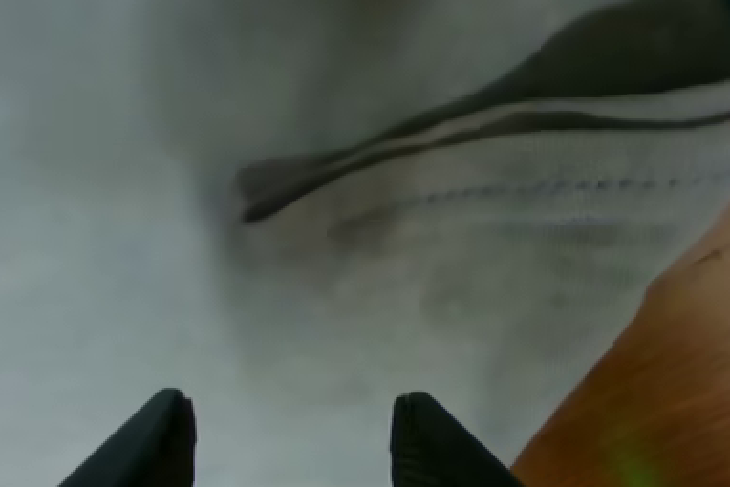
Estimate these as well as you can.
| the grey garment at pixel (14, 39) from fingertips, gripper axes | 45 mm to the left, 53 mm up, 29 mm forward |
